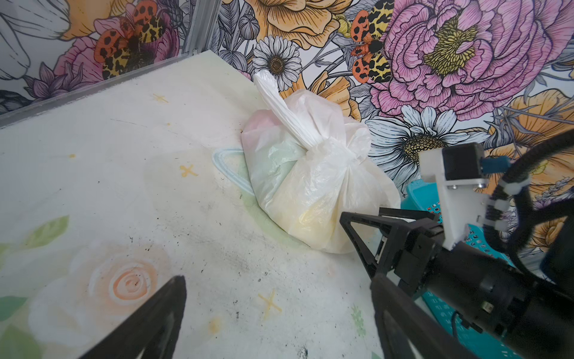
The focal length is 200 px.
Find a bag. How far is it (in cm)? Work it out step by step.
Position in the image: (315, 177)
Opposite edges: (270, 218), (344, 117)
Size in pixels = √((344 − 270)² + (218 − 117)²) = 125 px
Physical size ≈ 17.9 cm
Depth = focal length × physical size ÷ size in pixels = 200 × 17.9 ÷ 125 = 28.6 cm
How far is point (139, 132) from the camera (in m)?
0.27
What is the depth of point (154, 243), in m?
0.21
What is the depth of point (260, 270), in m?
0.25
